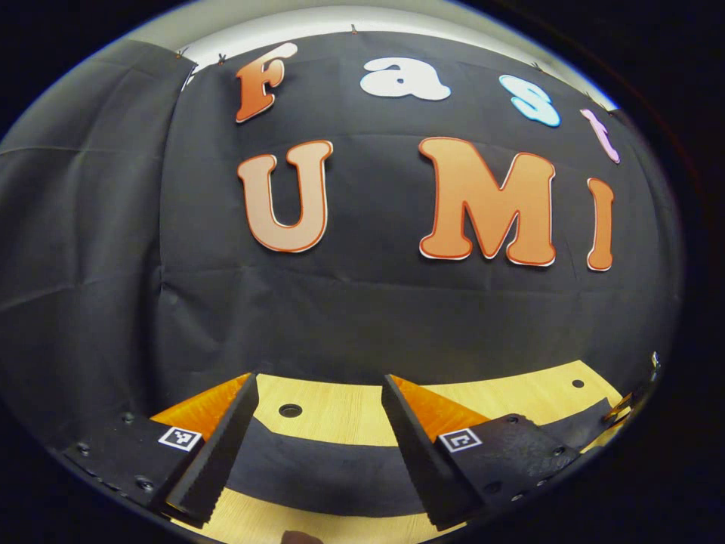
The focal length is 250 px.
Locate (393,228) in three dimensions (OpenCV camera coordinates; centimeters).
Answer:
(6.4, -9.7, 46.8)

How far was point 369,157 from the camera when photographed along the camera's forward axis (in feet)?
1.43

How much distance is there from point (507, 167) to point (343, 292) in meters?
0.46

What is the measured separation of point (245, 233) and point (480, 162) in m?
0.56

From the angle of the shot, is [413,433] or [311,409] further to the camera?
[311,409]

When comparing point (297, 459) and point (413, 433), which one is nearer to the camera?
point (413, 433)

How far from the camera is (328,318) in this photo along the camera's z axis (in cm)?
55.6

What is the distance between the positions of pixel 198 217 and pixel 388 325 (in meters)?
0.57

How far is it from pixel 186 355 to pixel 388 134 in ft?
2.94

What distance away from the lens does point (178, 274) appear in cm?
54.9

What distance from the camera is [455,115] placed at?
1.192ft

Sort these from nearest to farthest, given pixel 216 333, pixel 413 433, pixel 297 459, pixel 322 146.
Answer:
pixel 413 433
pixel 297 459
pixel 322 146
pixel 216 333

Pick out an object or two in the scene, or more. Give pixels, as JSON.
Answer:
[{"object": "black cloth wall", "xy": [87, 248]}, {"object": "dark strip", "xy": [322, 468]}]

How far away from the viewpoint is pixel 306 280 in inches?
21.23

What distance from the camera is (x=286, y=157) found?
0.46 meters

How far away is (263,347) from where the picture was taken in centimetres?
61.8

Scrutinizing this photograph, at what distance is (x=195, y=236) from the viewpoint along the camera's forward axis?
531 mm

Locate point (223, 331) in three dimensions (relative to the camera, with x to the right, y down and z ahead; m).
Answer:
(-0.397, 0.198, 0.599)
